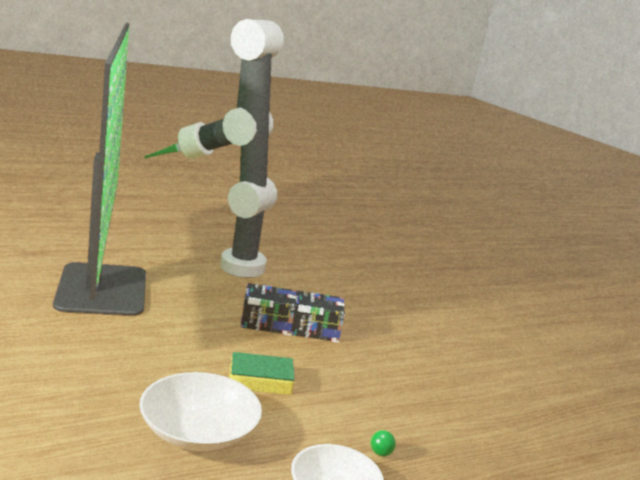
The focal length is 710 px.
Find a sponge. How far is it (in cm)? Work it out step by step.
Position in the image: (263, 372)
Endpoints: (230, 369), (294, 376)
Span in pixels = sqrt((294 - 230)^2 + (376 - 369)^2) = 64 px
Real span: about 10.9 cm
Distance from the camera = focal length * real span / span in pixels = 710 * 10.9 / 64 = 120.9 cm
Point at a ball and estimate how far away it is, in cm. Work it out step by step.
Position in the image: (383, 443)
Endpoints: (383, 430), (383, 456)
Span in pixels = 456 - 430 = 26 px
Real span: about 3.8 cm
Distance from the camera = focal length * real span / span in pixels = 710 * 3.8 / 26 = 103.8 cm
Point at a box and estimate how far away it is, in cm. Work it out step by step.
Position in the image: (292, 312)
Endpoints: (243, 305), (342, 320)
Span in pixels = sqrt((342 - 243)^2 + (320 - 305)^2) = 100 px
Real span: about 19.6 cm
Distance from the camera = focal length * real span / span in pixels = 710 * 19.6 / 100 = 139.2 cm
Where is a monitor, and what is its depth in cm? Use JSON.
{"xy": [114, 279], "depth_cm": 148.2}
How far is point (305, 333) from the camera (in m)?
1.404
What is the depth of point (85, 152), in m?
2.346
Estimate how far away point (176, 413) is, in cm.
109.7
